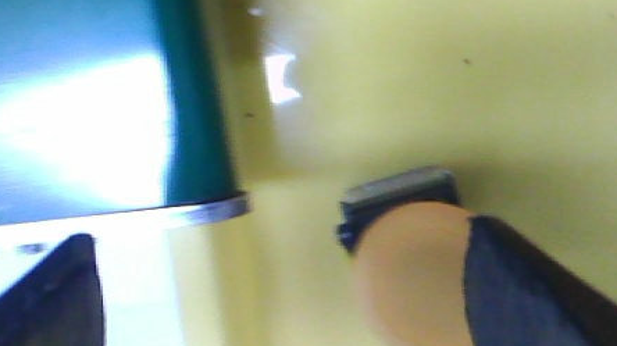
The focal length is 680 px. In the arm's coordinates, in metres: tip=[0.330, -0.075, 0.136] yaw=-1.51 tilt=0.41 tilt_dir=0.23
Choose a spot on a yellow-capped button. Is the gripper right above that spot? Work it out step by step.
Yellow-capped button: at (420, 279)
Where the gripper would land: (316, 198)
Error right in the picture ~ 0.026 m
Error up in the picture ~ -0.010 m
Picture right, in the arm's axes = (cos(yaw), sin(yaw)) = (cos(-1.51), sin(-1.51)) = (0.061, -0.998)
Picture up, in the arm's axes = (-sin(yaw), cos(yaw)) = (0.998, 0.061)
Move = error right * picture right + error up * picture up = 0.026 * (0.061, -0.998) + (-0.010) * (0.998, 0.061) = (-0.008, -0.027) m
New position = tip + move = (0.330, -0.075) + (-0.008, -0.027) = (0.322, -0.102) m
Distance to move = sqrt((-0.008)**2 + (-0.027)**2) = 0.028 m
Lined up (within 0.02 m)? 0.028 >= 0.02, so no
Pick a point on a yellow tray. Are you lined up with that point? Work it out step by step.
Yellow tray: at (531, 53)
Where the gripper would land: (316, 198)
Error right in the picture ~ 0.074 m
Error up in the picture ~ 0.049 m
Picture right, in the arm's axes = (cos(yaw), sin(yaw)) = (cos(-1.51), sin(-1.51)) = (0.061, -0.998)
Picture up, in the arm's axes = (-sin(yaw), cos(yaw)) = (0.998, 0.061)
Move = error right * picture right + error up * picture up = 0.074 * (0.061, -0.998) + 0.049 * (0.998, 0.061) = (0.053, -0.071) m
New position = tip + move = (0.330, -0.075) + (0.053, -0.071) = (0.383, -0.146) m
Distance to move = sqrt(0.053**2 + (-0.071)**2) = 0.089 m
Lined up (within 0.02 m)? 0.089 >= 0.02, so no
